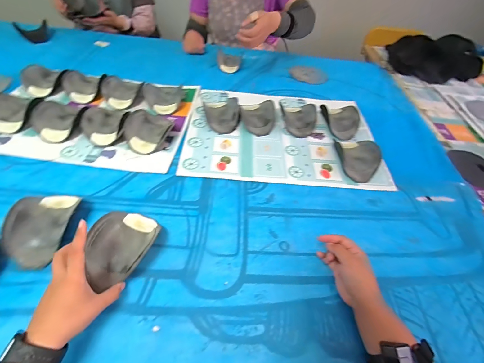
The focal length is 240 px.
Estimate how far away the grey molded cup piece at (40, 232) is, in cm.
43.6
